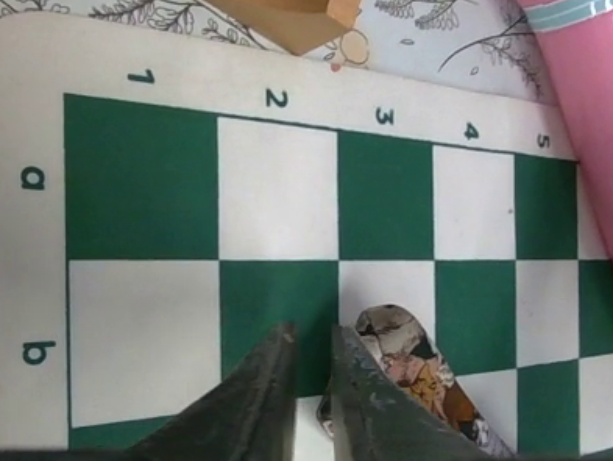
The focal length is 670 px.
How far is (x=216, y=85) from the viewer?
6.77 inches

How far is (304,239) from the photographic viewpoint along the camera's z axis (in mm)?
184

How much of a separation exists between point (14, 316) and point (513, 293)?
159 mm

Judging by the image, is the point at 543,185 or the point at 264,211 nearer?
the point at 264,211

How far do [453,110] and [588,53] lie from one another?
0.05m

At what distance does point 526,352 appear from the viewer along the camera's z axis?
0.763 ft

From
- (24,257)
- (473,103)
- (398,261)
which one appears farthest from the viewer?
(473,103)

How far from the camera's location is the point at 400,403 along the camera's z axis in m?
0.10

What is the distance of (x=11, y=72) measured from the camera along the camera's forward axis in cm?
14.6

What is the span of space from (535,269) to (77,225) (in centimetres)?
15.9

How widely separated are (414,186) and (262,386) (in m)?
0.12

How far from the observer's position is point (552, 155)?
244 mm

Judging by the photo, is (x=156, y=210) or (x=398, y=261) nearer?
(x=156, y=210)

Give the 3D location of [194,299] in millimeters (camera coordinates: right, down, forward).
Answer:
(-28, 17, 166)

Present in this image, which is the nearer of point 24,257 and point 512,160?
point 24,257

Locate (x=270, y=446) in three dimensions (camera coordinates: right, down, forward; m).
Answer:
(-0.004, 0.027, 0.084)

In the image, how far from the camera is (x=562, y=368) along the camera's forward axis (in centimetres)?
24.3

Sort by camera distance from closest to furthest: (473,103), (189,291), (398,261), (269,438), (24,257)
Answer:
(269,438) → (24,257) → (189,291) → (398,261) → (473,103)

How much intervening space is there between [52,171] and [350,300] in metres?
0.09

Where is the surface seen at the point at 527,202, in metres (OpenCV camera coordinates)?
(0.078, -0.010, 0.235)

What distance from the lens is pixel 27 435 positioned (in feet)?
0.47

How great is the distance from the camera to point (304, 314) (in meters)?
0.18

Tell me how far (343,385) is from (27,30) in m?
0.10
